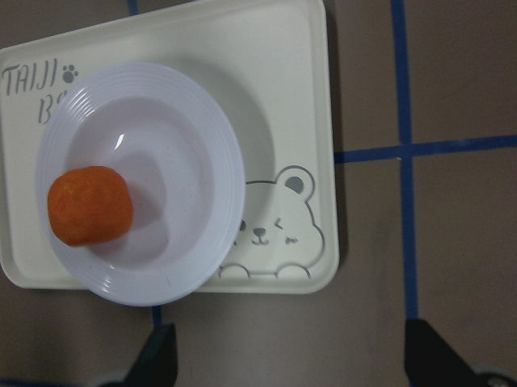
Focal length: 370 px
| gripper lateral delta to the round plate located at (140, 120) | Left by 13 centimeters |
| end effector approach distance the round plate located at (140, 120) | 21 centimeters |
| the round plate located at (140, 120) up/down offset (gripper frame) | Up by 11 centimeters |
